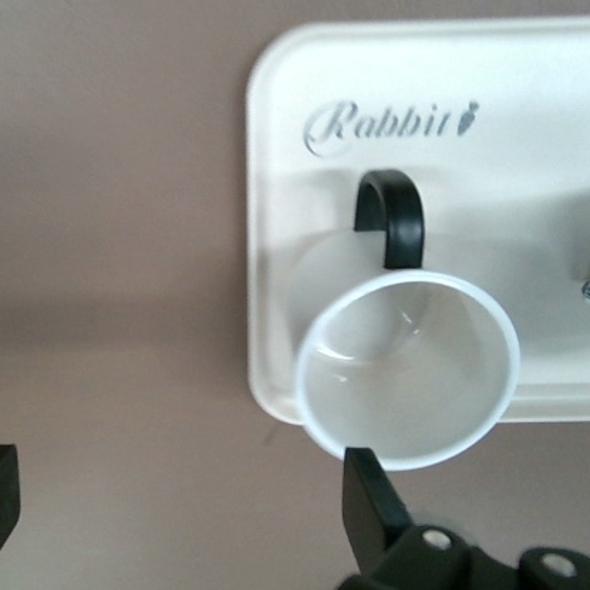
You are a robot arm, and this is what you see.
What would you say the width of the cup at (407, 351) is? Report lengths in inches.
3
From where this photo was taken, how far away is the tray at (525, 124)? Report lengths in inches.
11
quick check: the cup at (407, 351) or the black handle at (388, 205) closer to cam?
black handle
